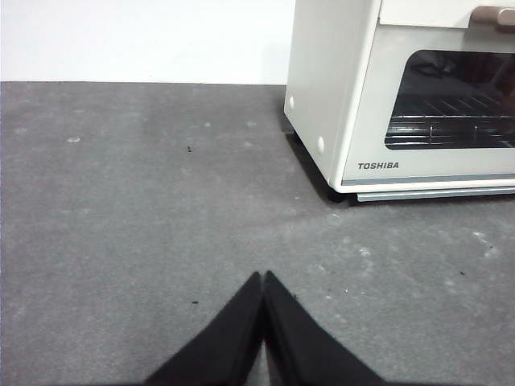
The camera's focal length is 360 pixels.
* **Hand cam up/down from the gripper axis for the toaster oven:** up
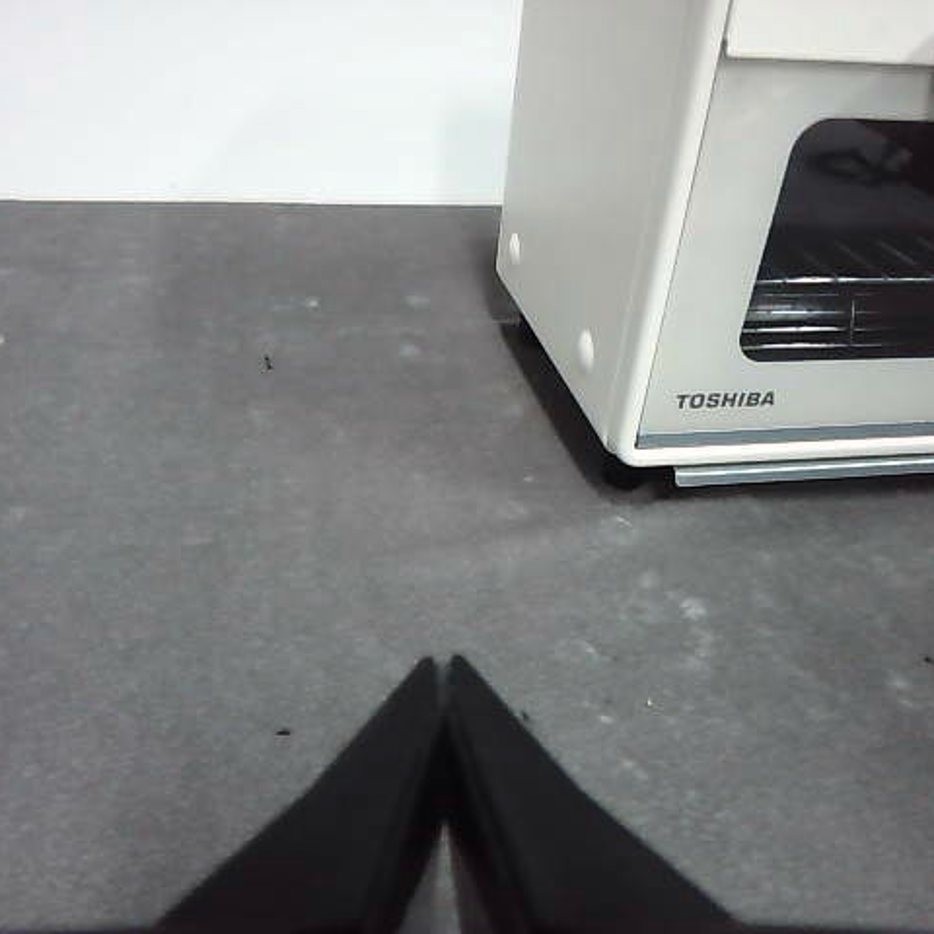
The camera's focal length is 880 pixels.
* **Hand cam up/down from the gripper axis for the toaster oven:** up
